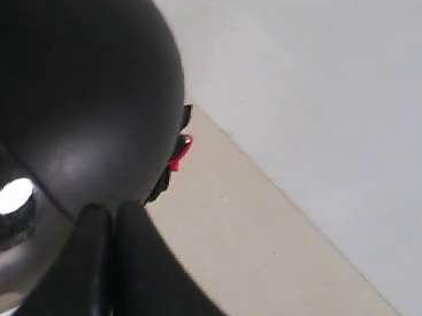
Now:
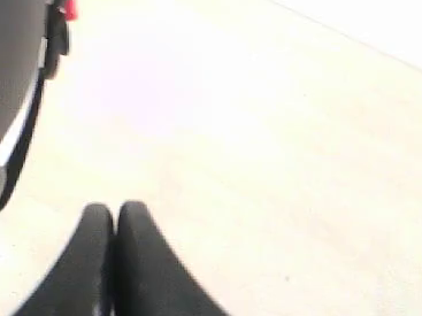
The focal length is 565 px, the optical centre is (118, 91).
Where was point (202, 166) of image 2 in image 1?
hidden
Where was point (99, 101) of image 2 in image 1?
hidden
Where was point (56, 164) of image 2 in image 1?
hidden
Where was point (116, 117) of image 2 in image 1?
hidden
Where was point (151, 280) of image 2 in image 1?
on the gripper
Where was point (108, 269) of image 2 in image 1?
on the gripper
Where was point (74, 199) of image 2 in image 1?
hidden
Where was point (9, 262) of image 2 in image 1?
out of view
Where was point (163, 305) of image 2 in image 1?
on the gripper
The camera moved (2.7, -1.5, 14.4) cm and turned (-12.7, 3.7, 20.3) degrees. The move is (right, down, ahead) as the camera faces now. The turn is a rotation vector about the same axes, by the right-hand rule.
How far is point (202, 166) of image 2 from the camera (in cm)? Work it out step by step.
Match in image 1: hidden, so can't triangulate
Depth ≈ 54.0 cm
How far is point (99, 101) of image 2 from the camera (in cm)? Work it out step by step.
Match in image 1: hidden, so can't triangulate
Depth ≈ 56.3 cm
